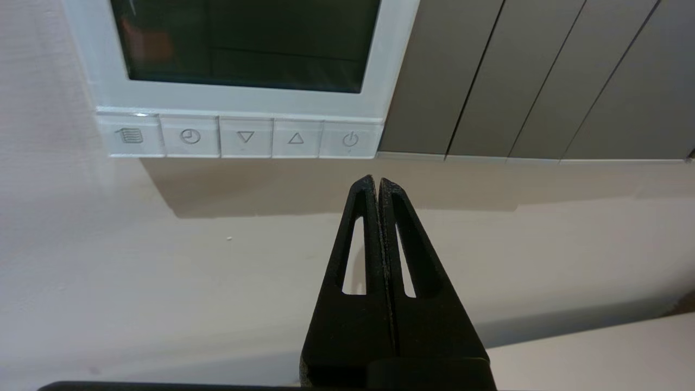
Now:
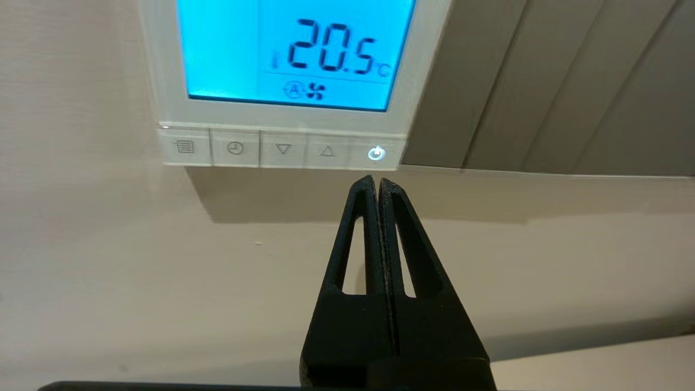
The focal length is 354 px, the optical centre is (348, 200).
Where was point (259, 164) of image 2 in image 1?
[220, 154]
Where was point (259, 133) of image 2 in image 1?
[217, 119]
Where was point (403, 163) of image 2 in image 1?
[380, 150]
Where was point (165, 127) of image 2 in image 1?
[104, 113]
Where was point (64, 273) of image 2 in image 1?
[13, 276]
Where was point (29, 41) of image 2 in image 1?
out of view
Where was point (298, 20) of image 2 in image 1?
out of view
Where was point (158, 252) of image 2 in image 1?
[119, 250]
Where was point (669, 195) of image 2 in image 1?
[660, 180]
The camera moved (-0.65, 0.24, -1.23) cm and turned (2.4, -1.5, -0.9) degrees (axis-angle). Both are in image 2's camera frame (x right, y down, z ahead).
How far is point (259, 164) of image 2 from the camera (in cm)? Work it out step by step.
In image 1: (220, 154)
Lens distortion: small
Without the rotation = (220, 154) rotated by (-2.4, 1.5, 0.9) degrees = (232, 167)
Disparity in x = 232 - 259 = -27 px
Pixels from centre = 232 - 348 = -116 px
Depth = (focal length * move right - pixels from centre * move ahead) / disparity = (354 * (-0.65) - (-116) * (-1.23)) / (-27) = (-230.1 - 142.68) / (-27) = -372.78 / (-27) = 13.8 cm
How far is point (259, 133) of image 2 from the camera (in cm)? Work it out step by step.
In image 1: (217, 119)
Lens distortion: small
Without the rotation = (217, 119) rotated by (-2.4, 1.5, 0.9) degrees = (230, 133)
Disparity in x = 230 - 259 = -29 px
Pixels from centre = 230 - 348 = -118 px
Depth = (focal length * move right - pixels from centre * move ahead) / disparity = (354 * (-0.65) - (-118) * (-1.23)) / (-29) = (-230.1 - 145.14) / (-29) = -375.24 / (-29) = 12.9 cm
